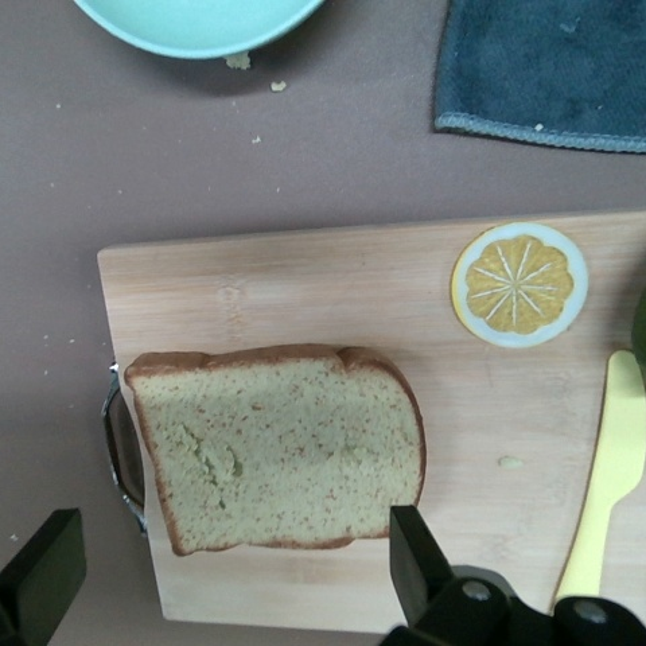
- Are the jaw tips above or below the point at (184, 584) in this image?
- Above.
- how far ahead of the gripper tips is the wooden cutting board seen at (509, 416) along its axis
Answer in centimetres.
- 9.4 centimetres.
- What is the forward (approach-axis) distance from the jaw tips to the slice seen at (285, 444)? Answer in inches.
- 4.0 inches.
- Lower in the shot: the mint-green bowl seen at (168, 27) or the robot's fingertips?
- The robot's fingertips.
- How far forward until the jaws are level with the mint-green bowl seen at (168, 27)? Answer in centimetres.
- 7.1 centimetres.
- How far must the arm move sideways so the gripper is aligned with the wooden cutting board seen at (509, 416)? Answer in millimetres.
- 130 millimetres to the right.
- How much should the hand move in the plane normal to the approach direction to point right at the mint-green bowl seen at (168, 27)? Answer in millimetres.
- 31 millimetres to the left, then 176 millimetres up.
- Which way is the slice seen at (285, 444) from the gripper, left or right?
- Right.
